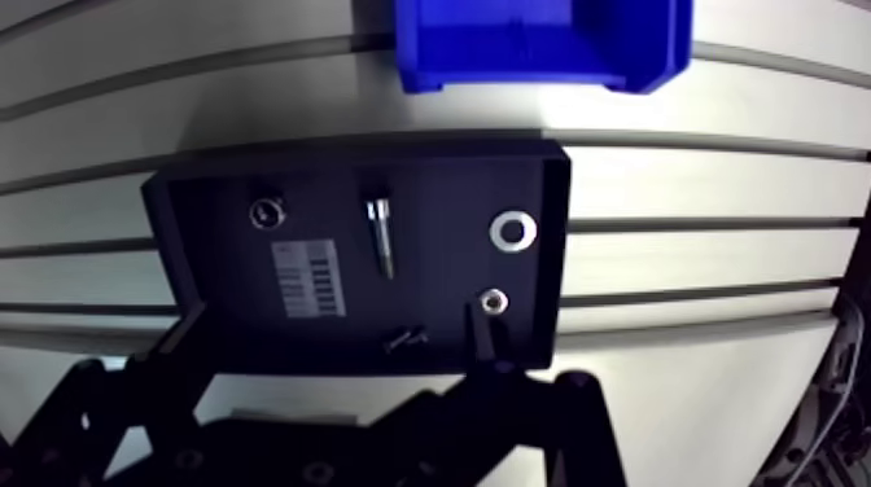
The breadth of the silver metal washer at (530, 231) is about 1 inch.
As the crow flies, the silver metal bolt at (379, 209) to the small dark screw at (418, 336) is 3 inches.
